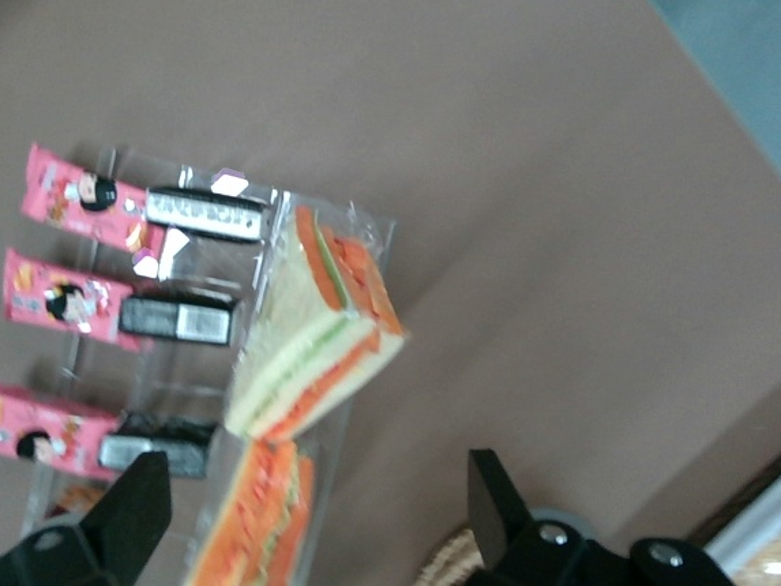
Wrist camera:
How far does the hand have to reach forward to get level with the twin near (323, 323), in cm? 8.7 cm.
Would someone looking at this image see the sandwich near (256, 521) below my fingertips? Yes.
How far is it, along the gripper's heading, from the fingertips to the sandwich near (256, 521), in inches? 4.9 in.
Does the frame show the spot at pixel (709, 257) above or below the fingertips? Above.
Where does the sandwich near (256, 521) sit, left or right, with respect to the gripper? Left.
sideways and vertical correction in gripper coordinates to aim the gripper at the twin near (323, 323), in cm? 0.5 cm left, then 2.1 cm up.
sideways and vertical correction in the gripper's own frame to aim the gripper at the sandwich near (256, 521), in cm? 4.6 cm left, then 10.1 cm down.
